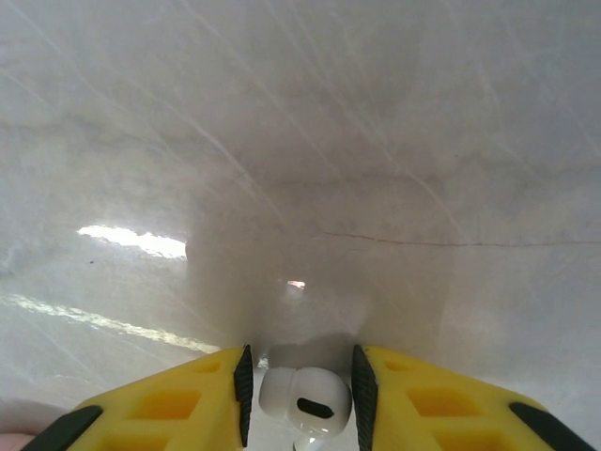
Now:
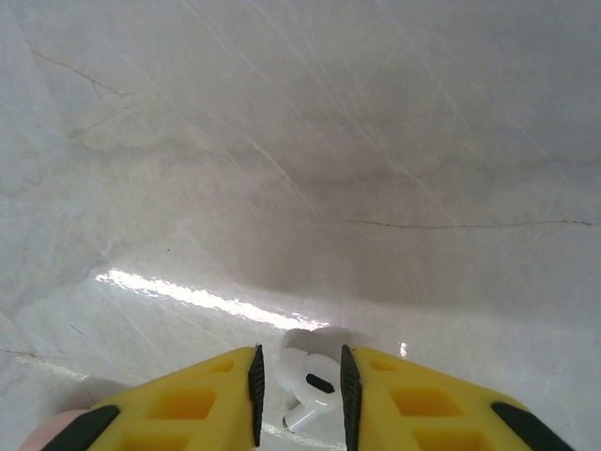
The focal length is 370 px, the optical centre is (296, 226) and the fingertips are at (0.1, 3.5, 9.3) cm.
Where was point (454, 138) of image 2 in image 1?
[480, 129]
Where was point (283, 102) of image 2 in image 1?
[239, 68]
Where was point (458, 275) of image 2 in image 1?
[465, 301]
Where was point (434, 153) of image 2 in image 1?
[451, 149]
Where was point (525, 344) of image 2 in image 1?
[534, 374]
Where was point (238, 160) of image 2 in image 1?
[176, 149]
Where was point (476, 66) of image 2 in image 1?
[529, 22]
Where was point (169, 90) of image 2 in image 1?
[64, 41]
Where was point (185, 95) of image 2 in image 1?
[90, 50]
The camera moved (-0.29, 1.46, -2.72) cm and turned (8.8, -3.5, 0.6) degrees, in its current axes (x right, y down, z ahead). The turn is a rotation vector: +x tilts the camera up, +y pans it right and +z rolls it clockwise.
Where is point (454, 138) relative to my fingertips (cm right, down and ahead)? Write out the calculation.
Match in image 1: (480, 129)
Lens distortion: small
Without the rotation = (480, 129) rotated by (-8.8, 3.5, -0.6) degrees = (503, 184)
Parallax in x = 503 − 454 = 49 px
Pixels from centre = 503 − 296 = 207 px
Depth = (focal length × move right − pixels from centre × move ahead) / parallax = (370 × (-0.29) − 207 × (-2.72)) / 49 = (-107.3 − (-563.04)) / 49 = 455.74 / 49 = 9.3 cm
Right of the camera = (x − centre x) × depth / focal length = (454 − 296) × 9.3 / 370 = 4.0 cm
Down from the camera = (y − centre y) × depth / focal length = (138 − 226) × 9.3 / 370 = -2.2 cm
Offset = (right, down, depth) − fingertips = (4.0, -2.2, 9.3) − (0.1, 3.5, 9.3) = (3.9, -5.7, 0.0) cm
Between the fingers? no
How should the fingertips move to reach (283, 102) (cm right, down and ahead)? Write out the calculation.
Match in image 1: (239, 68)
Lens distortion: small
Without the rotation = (239, 68) rotated by (-8.8, 3.5, -0.6) degrees = (263, 133)
Parallax in y = 133 − 102 = 31 px
Pixels from centre = 133 − 226 = -93 px
Depth = (focal length × move down − pixels from centre × move ahead) / parallax = (370 × 1.46 − (-93) × (-2.72)) / 31 = (540.2 − 252.96) / 31 = 287.24 / 31 = 9.3 cm
Right of the camera = (x − centre x) × depth / focal length = (283 − 296) × 9.3 / 370 = -0.3 cm
Down from the camera = (y − centre y) × depth / focal length = (102 − 226) × 9.3 / 370 = -3.1 cm
Offset = (right, down, depth) − fingertips = (-0.3, -3.1, 9.3) − (0.1, 3.5, 9.3) = (-0.4, -6.6, 0.0) cm
Between the fingers? no
